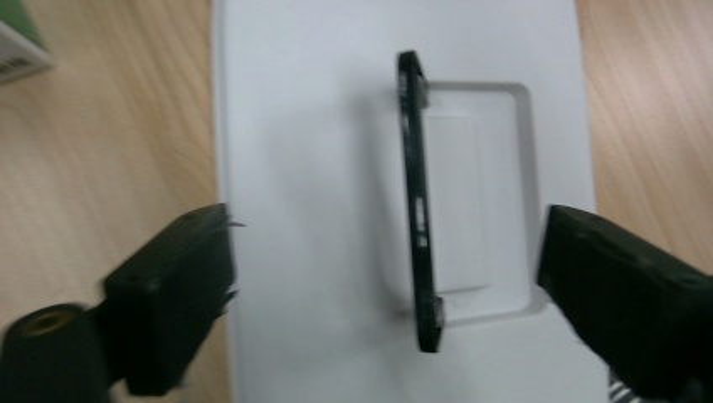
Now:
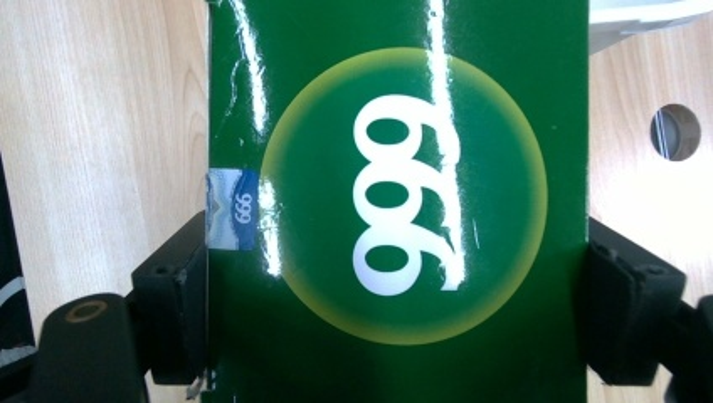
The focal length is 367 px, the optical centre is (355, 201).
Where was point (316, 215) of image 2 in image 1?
out of view
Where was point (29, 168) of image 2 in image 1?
out of view
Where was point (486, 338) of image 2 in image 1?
out of view
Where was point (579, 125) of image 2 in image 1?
out of view
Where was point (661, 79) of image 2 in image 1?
out of view
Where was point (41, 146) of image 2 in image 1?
out of view
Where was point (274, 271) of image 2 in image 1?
out of view
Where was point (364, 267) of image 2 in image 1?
out of view
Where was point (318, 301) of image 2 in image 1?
out of view
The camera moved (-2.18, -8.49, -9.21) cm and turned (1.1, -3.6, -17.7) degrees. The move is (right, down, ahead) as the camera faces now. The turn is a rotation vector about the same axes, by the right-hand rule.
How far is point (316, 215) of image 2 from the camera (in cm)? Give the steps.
Match in image 1: out of view, so can't triangulate
Depth ~ 7.4 cm
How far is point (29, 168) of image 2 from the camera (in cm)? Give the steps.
Match in image 1: out of view, so can't triangulate
Depth ~ 24.2 cm
